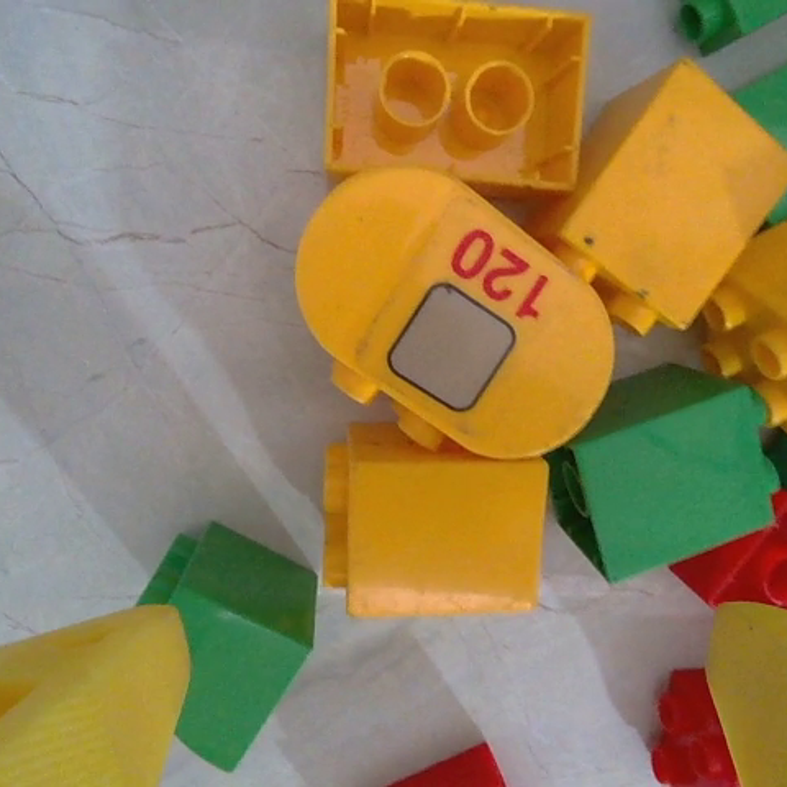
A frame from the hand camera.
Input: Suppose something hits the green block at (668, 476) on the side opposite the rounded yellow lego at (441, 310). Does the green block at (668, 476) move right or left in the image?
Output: Left.
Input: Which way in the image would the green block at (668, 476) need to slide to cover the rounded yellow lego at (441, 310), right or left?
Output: Left.
